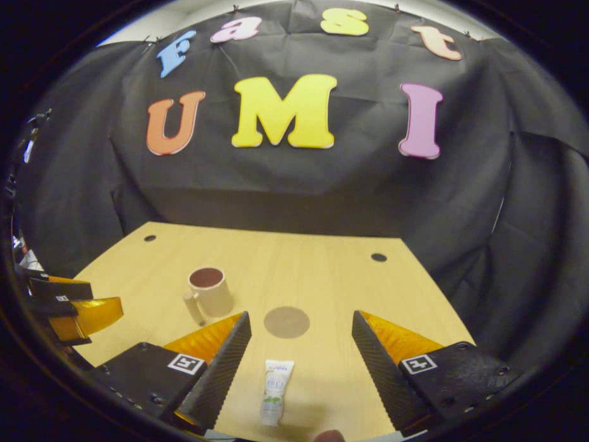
1. How far does the spot at pixel (388, 319) sit from the spot at pixel (212, 293) (cm)?
approx. 35.6 centimetres
2. Tell me the distance from the viewpoint to the coaster. (Unit: cm)
approx. 35.4 centimetres
3. how far between the spot at pixel (307, 274) and the spot at pixel (308, 92)
(Unit: cm)
approx. 63.6 centimetres
